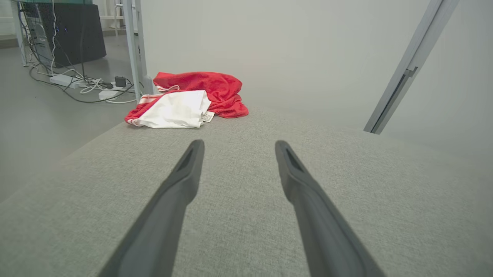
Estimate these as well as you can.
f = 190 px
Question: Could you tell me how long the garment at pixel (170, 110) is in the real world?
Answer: around 14.5 cm

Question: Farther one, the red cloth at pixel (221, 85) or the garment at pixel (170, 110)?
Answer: the red cloth

